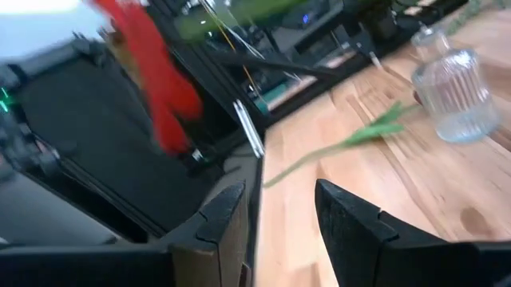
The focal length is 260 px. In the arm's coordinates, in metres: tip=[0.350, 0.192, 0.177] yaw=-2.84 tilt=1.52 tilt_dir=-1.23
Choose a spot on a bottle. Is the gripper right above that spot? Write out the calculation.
Bottle: at (448, 79)
Where the gripper would land: below the image
Offset right in the image: about 0.145 m
Offset up in the image: about 0.166 m
Image right, in the arm's axes = (cos(yaw), sin(yaw)) = (cos(-2.84), sin(-2.84)) = (-0.955, -0.297)
Image up, in the arm's axes = (-sin(yaw), cos(yaw)) = (0.297, -0.955)
Move = offset right * image right + offset up * image up = 0.145 * (-0.955, -0.297) + 0.166 * (0.297, -0.955) = (-0.089, -0.202) m
Target = tip + move = (0.350, 0.192) + (-0.089, -0.202) = (0.261, -0.010) m
Distance to move = sqrt((-0.089)^2 + (-0.202)^2) = 0.221 m
Lined up (within 0.02 m)? 0.221 >= 0.02, so no
